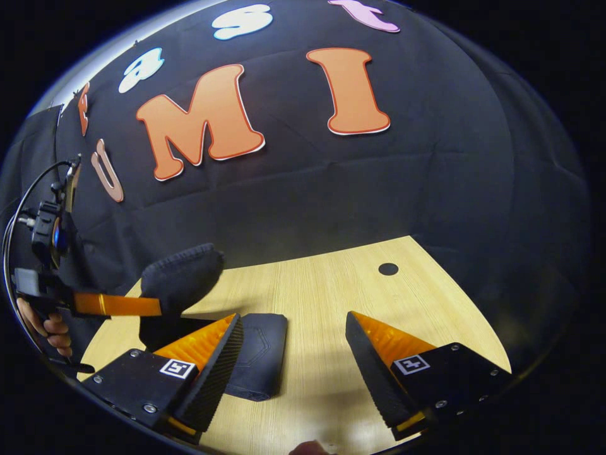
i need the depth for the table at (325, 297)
Approximately 438 millimeters.
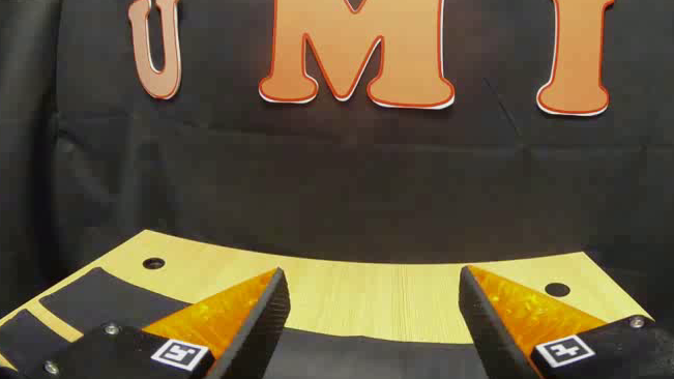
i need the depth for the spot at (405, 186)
Approximately 653 millimeters.
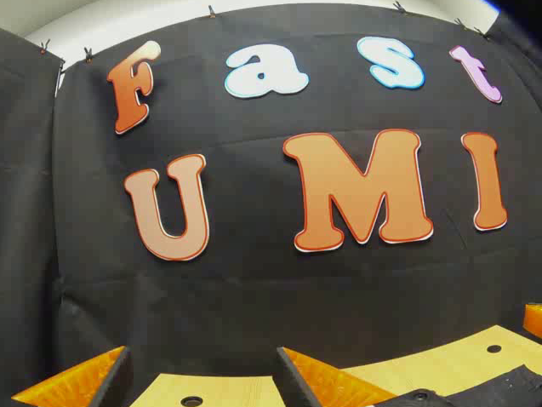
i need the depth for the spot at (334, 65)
Approximately 666 millimeters.
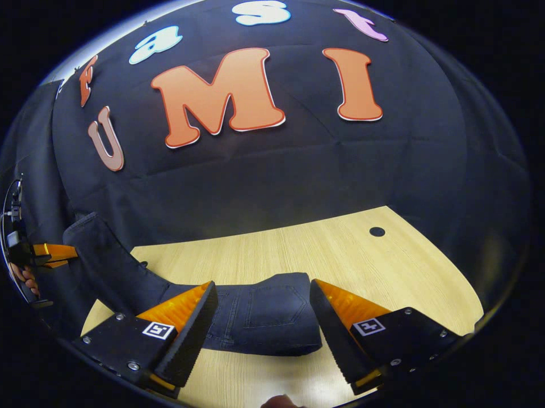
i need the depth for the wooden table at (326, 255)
Approximately 463 millimeters.
